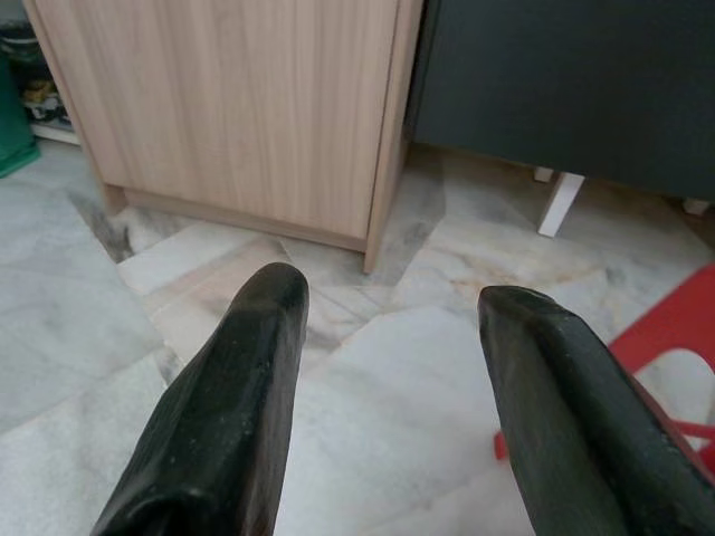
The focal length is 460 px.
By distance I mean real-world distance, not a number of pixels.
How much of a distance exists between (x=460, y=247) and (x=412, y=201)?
179 mm

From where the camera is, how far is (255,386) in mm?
61

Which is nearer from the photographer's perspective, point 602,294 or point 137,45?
point 137,45

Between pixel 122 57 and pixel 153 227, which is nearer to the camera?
pixel 122 57

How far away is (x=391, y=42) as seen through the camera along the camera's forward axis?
60.3cm

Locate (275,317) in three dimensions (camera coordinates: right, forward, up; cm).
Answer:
(-1.4, 7.4, -0.8)

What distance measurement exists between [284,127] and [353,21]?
0.201 meters

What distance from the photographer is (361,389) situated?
0.731 m

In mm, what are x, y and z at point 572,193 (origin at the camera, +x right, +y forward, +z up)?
(448, 959, 162)

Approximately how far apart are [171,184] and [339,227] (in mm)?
330

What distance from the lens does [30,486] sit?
1.936 ft

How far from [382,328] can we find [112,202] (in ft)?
2.007

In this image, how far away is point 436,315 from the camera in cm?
85.2

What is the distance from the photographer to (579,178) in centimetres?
93.0

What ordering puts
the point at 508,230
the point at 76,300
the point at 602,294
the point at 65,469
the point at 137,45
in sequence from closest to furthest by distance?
1. the point at 65,469
2. the point at 137,45
3. the point at 76,300
4. the point at 602,294
5. the point at 508,230

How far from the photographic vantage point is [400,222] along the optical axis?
1.035 m

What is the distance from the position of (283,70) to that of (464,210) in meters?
0.579

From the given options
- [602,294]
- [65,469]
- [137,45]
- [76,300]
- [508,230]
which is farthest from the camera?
[508,230]

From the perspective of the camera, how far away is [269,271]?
0.101m

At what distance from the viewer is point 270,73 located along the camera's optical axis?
66.8cm

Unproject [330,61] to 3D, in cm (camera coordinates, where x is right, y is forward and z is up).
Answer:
(-4.3, 63.7, 29.3)

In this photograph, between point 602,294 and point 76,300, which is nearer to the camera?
point 76,300

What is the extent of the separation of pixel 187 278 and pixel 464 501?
60.2 cm
